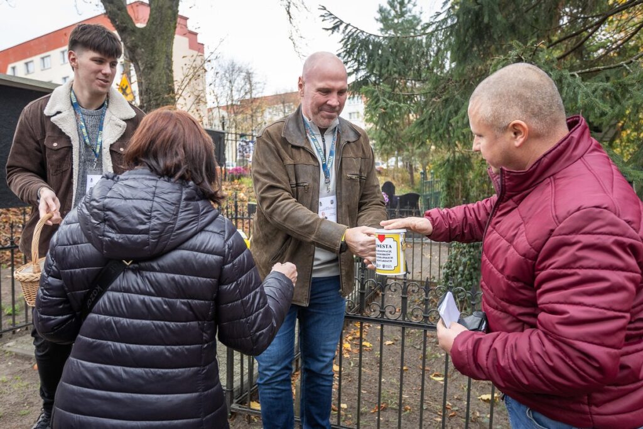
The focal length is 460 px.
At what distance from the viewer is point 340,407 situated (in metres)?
3.50

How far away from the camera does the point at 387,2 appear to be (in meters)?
18.9

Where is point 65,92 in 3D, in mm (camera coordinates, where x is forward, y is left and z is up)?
(2650, 1478, 707)

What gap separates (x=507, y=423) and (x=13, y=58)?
197ft

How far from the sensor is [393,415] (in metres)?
3.80

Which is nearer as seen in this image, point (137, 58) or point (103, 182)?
point (103, 182)

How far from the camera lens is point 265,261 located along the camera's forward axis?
2.45 metres

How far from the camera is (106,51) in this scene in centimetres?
260

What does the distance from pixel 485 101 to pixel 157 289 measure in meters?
1.21

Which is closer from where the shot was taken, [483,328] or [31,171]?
[483,328]

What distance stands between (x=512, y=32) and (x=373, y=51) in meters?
1.75

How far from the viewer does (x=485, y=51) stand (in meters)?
5.44

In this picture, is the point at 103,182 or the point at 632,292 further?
the point at 103,182

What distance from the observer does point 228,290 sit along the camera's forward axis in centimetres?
156

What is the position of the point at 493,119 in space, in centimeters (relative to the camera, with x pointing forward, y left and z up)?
(142, -53, 29)

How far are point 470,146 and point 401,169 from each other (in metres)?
23.3

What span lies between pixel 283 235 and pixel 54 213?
3.83ft

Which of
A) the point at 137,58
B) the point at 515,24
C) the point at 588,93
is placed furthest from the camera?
the point at 137,58

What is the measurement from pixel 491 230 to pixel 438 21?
15.9ft

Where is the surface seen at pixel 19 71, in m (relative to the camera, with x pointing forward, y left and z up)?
(49.41, 32.49, 15.35)

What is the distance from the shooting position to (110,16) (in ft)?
23.5

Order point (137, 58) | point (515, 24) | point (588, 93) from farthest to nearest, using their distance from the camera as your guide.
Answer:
1. point (137, 58)
2. point (515, 24)
3. point (588, 93)

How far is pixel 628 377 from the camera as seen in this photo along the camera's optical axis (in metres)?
1.29
